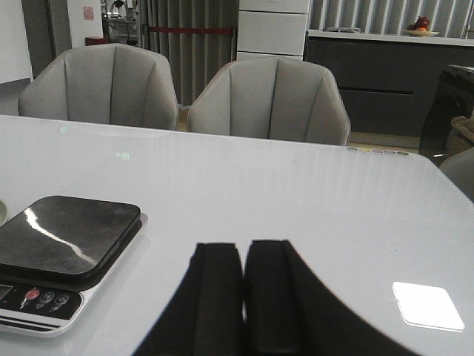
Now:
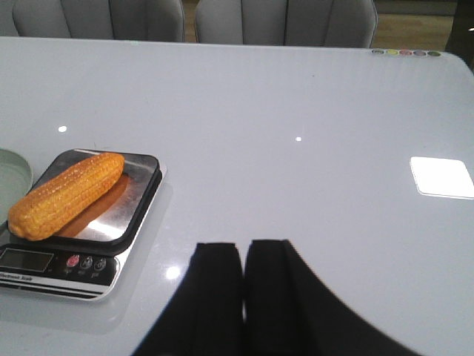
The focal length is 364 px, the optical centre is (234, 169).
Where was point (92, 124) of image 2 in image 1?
[77, 184]
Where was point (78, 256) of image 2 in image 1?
[39, 289]
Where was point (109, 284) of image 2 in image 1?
[68, 318]
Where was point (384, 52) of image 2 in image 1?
[357, 149]
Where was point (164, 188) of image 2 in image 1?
[140, 240]
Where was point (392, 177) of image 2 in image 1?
[371, 244]
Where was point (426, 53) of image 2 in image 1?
[396, 152]
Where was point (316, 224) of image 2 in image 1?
hidden
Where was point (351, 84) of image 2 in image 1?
[329, 170]
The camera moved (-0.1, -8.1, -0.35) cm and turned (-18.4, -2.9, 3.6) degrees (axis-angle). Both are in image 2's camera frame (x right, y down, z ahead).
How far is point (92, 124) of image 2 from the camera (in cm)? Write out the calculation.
Same point in image 1: (77, 184)
Lens distortion: small
Without the rotation = (77, 184) rotated by (18.4, 2.9, -3.6) degrees = (91, 75)
Parallax in y = 75 - 124 = -49 px
Pixels from centre = 75 - 169 = -94 px
Depth = (focal length * move down - pixels from centre * move ahead) / parallax = (364 * (-8.1) - (-94) * (-0.35)) / (-49) = (-2948.4 - 32.9) / (-49) = -2981.3 / (-49) = 60.8 cm
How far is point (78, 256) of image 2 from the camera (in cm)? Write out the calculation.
Same point in image 1: (39, 289)
Lens distortion: small
Without the rotation = (39, 289) rotated by (18.4, 2.9, -3.6) degrees = (76, 177)
Parallax in y = 177 - 256 = -79 px
Pixels from centre = 177 - 169 = 8 px
Depth = (focal length * move down - pixels from centre * move ahead) / parallax = (364 * (-8.1) - 8 * (-0.35)) / (-79) = (-2948.4 - (-2.8)) / (-79) = -2945.6 / (-79) = 37.3 cm
